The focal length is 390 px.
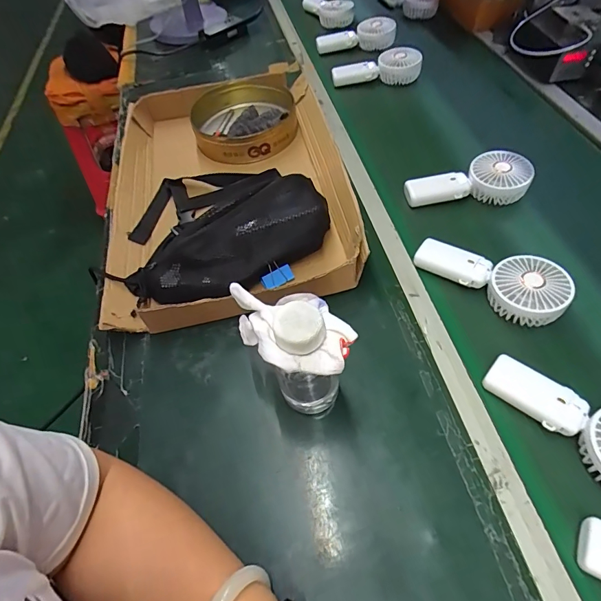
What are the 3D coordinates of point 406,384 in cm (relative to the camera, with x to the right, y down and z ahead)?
(11.6, 9.2, 42.7)

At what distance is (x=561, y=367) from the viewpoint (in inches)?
18.93

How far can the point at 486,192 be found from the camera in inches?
23.10

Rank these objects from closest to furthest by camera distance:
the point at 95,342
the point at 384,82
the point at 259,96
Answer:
the point at 95,342
the point at 259,96
the point at 384,82

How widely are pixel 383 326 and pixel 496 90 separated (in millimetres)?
634

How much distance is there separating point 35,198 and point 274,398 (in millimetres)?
1681

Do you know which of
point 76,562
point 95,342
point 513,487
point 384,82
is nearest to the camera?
point 76,562

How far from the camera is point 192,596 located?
296 millimetres

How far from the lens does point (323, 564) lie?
34.5 cm

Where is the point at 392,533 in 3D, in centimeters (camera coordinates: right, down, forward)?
(8.4, 21.3, 35.3)

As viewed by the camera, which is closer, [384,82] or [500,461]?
[500,461]

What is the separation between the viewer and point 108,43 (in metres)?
1.194

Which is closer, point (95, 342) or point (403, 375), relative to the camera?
point (403, 375)

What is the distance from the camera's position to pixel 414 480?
376 mm

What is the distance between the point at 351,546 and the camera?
352 millimetres

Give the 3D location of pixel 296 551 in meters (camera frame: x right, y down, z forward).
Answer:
(-0.004, 0.229, 0.352)

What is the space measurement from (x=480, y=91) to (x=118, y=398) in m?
0.870

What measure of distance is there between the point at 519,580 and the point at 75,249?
167.6 cm

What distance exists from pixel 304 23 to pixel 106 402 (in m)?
1.005

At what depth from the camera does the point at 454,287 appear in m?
0.523

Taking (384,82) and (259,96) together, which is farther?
(384,82)

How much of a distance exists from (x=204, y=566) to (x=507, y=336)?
1.397ft

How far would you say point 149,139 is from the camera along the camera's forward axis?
28.38 inches
